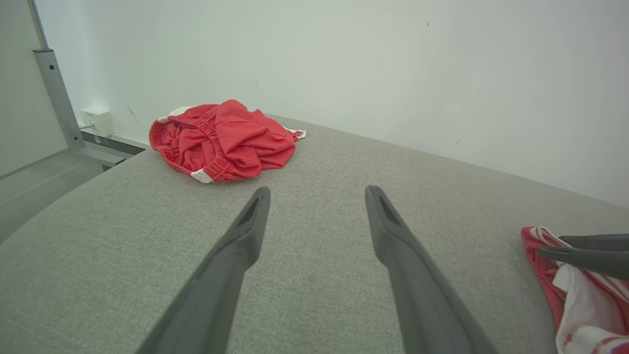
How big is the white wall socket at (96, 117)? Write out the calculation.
Physical span ≈ 9.8 cm
Endpoints: (94, 107), (101, 136)
Apparent span = √((101 - 94)² + (136 - 107)²) = 30 px
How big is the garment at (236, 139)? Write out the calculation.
Physical span ≈ 22.0 cm
Endpoints: (158, 151), (301, 130)
Apparent span = √((301 - 158)² + (151 - 130)²) = 145 px
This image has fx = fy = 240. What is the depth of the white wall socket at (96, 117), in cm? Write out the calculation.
Depth = focal length · physical span / apparent span = 240 · 9.8 / 30 = 78.4 cm
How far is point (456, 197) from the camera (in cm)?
33.6
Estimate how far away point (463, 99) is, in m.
0.584
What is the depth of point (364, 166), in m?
0.366
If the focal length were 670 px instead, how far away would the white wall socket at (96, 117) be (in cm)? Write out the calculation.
Depth = focal length · physical span / apparent span = 670 · 9.8 / 30 = 218.9 cm
